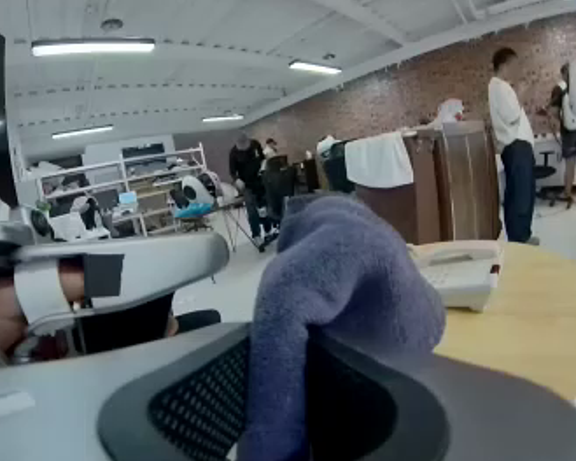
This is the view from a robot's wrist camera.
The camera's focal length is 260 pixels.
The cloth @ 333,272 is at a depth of 10 cm.
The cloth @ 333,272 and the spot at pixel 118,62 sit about 410 cm from each other.
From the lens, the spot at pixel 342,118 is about 497 cm away.
